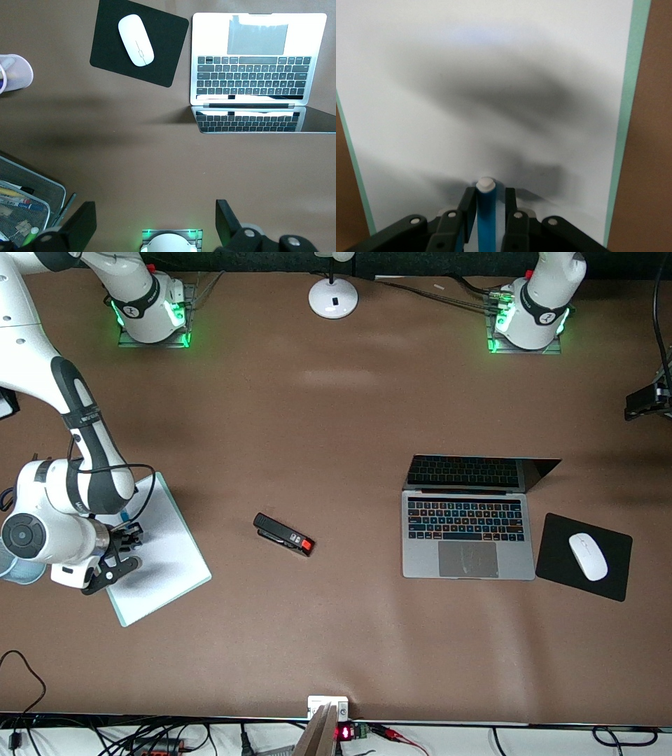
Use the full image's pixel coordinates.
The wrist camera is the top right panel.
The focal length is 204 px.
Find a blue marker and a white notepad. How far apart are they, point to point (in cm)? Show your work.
Blue marker: pixel (486, 212), depth ≈ 16.9 cm
White notepad: pixel (509, 79), depth ≈ 14.2 cm
Offset in the image plane ≈ 10.6 cm
Depth offset = 16.9 - 14.2 = 2.7 cm
Total distance = √(offset in the image plane² + depth offset²) = √(10.6² + 2.7²) = 10.9 cm
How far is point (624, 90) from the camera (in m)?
0.14
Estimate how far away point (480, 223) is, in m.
0.17
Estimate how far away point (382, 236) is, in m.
0.10
